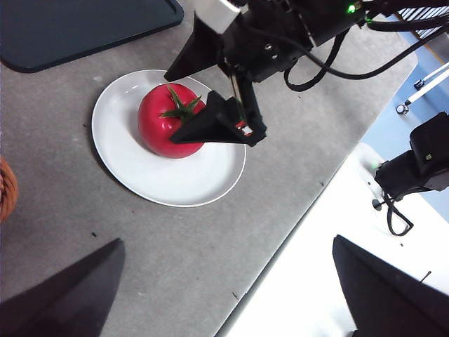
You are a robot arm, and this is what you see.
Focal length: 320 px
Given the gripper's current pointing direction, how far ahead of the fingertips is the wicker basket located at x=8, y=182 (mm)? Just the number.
118
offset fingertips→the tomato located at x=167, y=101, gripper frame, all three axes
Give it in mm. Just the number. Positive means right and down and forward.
-68, -19, 242
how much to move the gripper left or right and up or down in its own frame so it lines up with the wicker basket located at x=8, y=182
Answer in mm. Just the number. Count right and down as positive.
-168, 23
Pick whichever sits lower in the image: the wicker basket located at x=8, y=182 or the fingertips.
the fingertips
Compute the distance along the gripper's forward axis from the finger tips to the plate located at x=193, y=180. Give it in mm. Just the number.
250
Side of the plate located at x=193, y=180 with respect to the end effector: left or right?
left
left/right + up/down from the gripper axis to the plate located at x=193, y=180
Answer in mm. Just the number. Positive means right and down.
-44, 77
